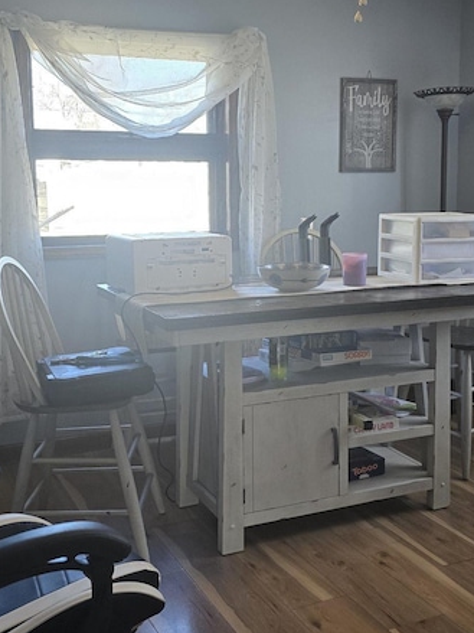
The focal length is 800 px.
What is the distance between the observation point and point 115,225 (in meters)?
3.94

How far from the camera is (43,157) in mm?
3753

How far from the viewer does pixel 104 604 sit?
1.54m

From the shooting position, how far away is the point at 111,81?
366 centimetres

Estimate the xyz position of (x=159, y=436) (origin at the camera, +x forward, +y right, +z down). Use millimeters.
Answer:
(3850, -369, 568)

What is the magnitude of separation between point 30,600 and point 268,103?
9.43 ft

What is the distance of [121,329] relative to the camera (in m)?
3.46

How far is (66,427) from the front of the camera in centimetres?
392

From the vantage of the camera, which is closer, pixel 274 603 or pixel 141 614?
pixel 141 614

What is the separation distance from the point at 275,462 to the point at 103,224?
166cm

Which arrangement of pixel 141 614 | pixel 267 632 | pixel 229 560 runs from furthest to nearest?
pixel 229 560 > pixel 267 632 > pixel 141 614

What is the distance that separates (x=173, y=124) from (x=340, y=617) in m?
2.35

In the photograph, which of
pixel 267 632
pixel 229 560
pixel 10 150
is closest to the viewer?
pixel 267 632

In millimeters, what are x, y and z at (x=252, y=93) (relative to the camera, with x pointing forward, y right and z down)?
(3946, 80, -1119)

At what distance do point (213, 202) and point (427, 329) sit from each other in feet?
4.64

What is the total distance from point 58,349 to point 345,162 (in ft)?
6.66

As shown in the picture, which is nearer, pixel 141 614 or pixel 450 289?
pixel 141 614

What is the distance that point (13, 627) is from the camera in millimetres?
1515

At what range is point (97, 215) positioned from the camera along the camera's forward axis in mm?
3889

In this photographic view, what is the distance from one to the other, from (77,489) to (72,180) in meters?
1.45

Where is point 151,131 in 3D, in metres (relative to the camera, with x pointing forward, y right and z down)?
(3.74, -0.40, -0.87)

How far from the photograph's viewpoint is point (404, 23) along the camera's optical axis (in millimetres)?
4338

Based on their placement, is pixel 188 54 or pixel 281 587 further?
pixel 188 54
